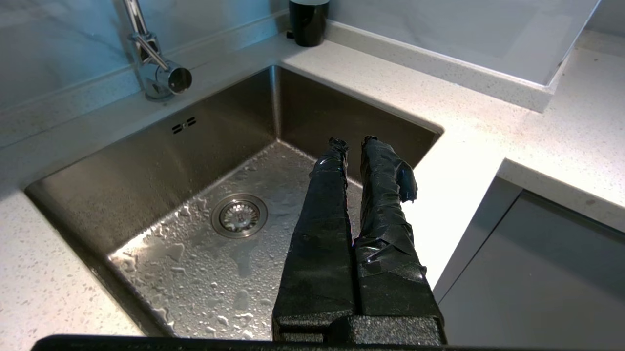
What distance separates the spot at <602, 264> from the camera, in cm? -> 51 cm
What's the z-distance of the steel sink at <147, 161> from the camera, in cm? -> 55 cm
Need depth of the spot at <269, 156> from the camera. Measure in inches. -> 31 in
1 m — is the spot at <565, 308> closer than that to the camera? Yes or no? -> yes
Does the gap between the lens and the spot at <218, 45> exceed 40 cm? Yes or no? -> yes
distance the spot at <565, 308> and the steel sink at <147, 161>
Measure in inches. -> 32 in
